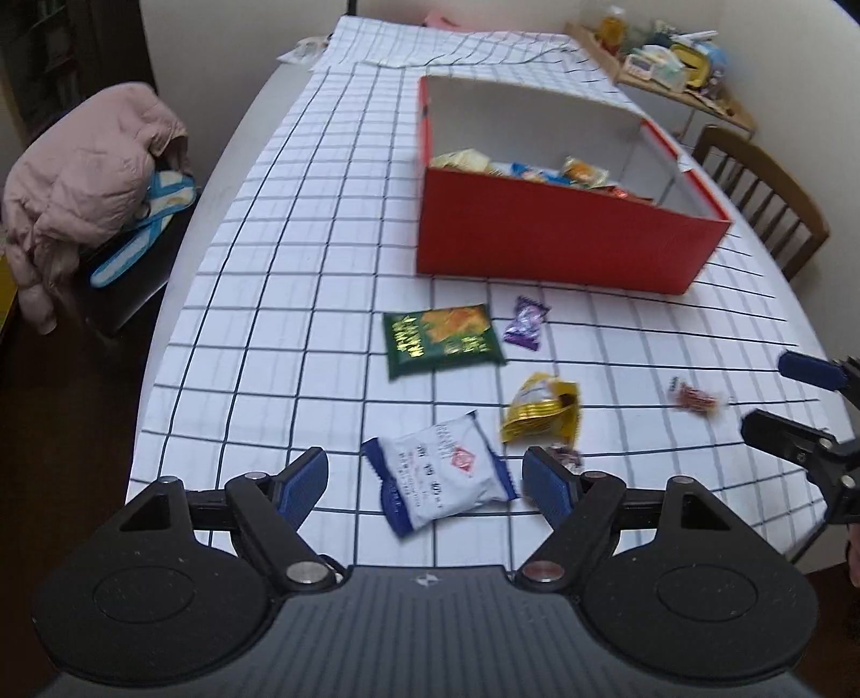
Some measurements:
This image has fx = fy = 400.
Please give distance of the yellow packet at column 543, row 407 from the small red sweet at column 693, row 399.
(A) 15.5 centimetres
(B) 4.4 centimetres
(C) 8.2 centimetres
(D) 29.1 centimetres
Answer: A
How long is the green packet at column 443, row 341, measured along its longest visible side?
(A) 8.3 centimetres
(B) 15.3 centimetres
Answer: A
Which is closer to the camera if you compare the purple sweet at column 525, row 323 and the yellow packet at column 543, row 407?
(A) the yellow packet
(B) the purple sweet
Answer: A
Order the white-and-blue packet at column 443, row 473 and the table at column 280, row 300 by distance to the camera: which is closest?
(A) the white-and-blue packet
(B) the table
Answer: A
